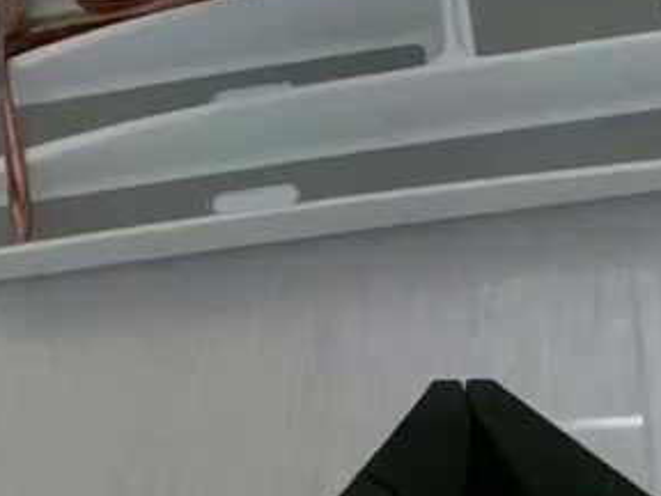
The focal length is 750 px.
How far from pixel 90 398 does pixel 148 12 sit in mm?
198

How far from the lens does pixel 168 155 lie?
0.37 meters

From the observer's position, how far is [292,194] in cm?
35.6

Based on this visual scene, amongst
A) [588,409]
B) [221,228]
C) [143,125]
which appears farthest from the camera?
[143,125]

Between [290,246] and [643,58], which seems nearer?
[643,58]

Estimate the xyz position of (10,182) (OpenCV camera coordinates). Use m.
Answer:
(-0.156, -0.032, 0.380)

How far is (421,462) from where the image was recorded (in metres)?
0.07

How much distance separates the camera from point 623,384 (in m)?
0.29

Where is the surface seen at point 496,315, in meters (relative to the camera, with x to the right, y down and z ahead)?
(0.072, 0.029, 0.315)

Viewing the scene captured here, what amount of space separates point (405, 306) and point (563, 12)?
0.17 meters

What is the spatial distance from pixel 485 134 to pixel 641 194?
76 mm

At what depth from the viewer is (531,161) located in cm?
33.7

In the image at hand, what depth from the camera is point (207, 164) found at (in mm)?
370

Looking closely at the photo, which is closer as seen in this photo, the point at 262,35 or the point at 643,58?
the point at 643,58

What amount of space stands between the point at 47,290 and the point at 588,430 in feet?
0.85

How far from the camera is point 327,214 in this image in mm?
312

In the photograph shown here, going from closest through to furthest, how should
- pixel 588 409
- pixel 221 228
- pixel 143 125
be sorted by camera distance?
pixel 588 409, pixel 221 228, pixel 143 125

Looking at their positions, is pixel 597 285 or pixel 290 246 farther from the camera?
pixel 290 246

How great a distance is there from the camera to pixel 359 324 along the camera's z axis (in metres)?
0.33

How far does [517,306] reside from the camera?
314 millimetres

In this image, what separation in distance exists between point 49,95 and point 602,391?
0.32m

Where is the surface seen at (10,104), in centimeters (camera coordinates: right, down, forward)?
(-16.7, -7.5, 40.7)

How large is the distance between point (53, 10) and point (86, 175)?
0.388 ft
